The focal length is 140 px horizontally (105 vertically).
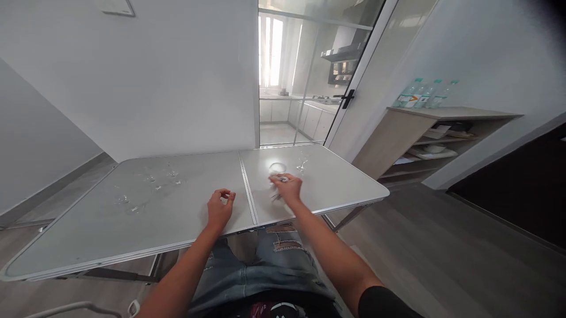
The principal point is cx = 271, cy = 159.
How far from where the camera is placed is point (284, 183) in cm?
44.1

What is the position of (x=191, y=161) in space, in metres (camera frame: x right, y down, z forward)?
(-0.423, 0.013, 0.725)

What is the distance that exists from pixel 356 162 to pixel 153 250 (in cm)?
154.1

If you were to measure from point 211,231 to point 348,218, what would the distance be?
828 mm

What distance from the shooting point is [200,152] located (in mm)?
729

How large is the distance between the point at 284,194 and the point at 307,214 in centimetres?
9.7

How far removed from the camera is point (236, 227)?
0.450 metres

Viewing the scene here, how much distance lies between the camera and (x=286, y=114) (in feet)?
9.824

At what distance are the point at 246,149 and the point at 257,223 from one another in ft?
1.771

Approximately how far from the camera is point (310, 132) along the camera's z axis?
239.9 cm

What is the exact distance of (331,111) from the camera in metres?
1.950

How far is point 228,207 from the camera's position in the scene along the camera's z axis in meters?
0.425

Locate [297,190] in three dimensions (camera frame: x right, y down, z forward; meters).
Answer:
(0.081, 0.129, 0.434)

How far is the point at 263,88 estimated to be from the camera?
3.028 m

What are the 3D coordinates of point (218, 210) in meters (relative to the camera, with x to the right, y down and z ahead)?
(-0.163, 0.203, 0.416)

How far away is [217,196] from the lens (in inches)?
17.19
